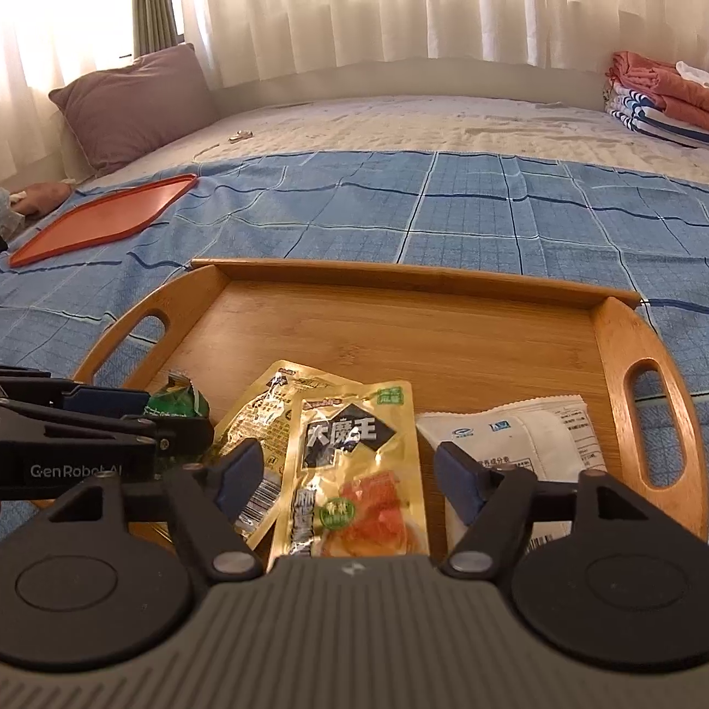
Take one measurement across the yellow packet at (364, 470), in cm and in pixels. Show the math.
Real span ≈ 6.5 cm
Endpoints: (283, 475), (419, 467)
Span in the image = √((419 − 283)² + (475 − 467)²) = 136 px
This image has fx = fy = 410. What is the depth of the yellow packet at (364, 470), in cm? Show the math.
Distance from the camera = focal length × real span / span in the image = 410 × 6.5 / 136 = 19.6 cm
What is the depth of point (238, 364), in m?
0.265
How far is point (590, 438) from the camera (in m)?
0.158
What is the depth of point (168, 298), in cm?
29.5
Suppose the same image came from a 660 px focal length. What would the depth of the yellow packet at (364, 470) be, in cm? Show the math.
Distance from the camera = focal length × real span / span in the image = 660 × 6.5 / 136 = 31.5 cm
